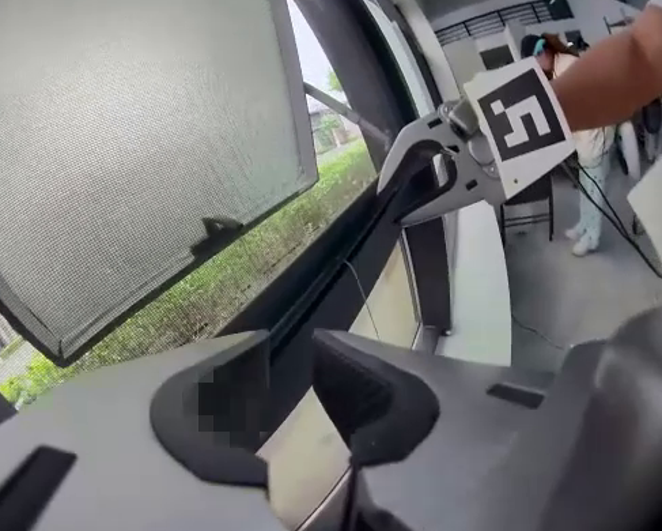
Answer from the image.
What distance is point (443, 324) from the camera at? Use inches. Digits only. 32.3
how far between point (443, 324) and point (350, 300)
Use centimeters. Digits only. 75.7
